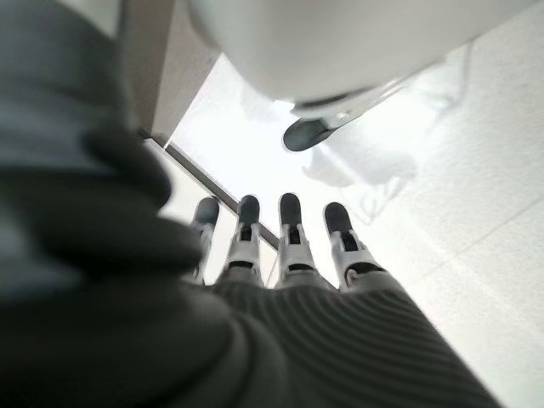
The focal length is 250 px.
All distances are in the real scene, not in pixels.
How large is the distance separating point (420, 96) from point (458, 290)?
433 mm

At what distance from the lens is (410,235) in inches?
22.20

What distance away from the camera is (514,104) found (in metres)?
0.445

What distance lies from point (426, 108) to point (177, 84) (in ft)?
1.667

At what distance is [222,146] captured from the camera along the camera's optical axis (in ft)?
2.050

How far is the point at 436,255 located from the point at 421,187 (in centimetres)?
16.1

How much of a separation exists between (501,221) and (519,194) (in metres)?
0.061

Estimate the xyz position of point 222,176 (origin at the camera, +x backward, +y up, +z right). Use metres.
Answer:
(-0.645, 0.073, -0.073)

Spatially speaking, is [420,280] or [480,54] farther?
[420,280]

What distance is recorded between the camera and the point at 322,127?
0.510 m

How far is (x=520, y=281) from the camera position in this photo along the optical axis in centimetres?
52.5

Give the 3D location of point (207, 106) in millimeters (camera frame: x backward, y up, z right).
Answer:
(-604, 234, -103)

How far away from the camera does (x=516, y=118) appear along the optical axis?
44.9 centimetres

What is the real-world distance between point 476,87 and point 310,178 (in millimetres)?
334

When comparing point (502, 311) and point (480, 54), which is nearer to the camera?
point (480, 54)

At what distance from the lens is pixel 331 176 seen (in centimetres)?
57.3

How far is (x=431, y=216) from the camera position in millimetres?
539

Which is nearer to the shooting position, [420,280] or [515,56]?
[515,56]

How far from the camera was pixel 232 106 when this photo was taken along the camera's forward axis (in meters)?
0.589

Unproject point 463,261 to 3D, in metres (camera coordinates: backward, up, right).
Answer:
(-0.548, -0.122, 0.459)

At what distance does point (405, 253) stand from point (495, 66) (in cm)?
38.9
